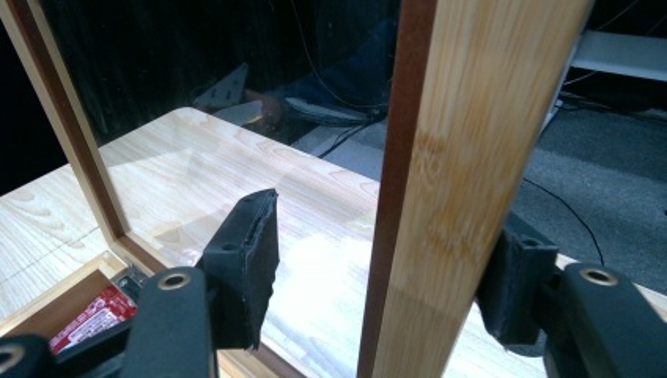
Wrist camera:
(1) How far is the surface at [639, 101] from me, looking through this camera?
Solution: Relative to the camera, the surface at [639, 101] sits at a depth of 157.1 centimeters.
(2) Guess how far the surface at [60, 213] is from the lens.
Solution: The distance between the lens and the surface at [60, 213] is 38.6 centimeters.
(3) How far is the surface at [197, 306] from where the picture was taken?
Solution: From where the picture was taken, the surface at [197, 306] is about 5.8 centimeters away.
(4) From where the camera stands, is the surface at [18, 241] or the surface at [622, 65] closer?
Solution: Checking the surface at [18, 241] against the surface at [622, 65], the one with less depth is the surface at [18, 241].
(5) Give the depth of the surface at [121, 298] relative to the camera.
Solution: From the viewpoint of this photo, the surface at [121, 298] is 23.3 centimeters away.
(6) Does the surface at [617, 51] sit beyond the 70 centimeters mark from the camera?
Solution: Yes.
(7) distance from the surface at [18, 241] to the surface at [622, 65]?
Solution: The distance of the surface at [18, 241] from the surface at [622, 65] is about 189.3 centimeters.
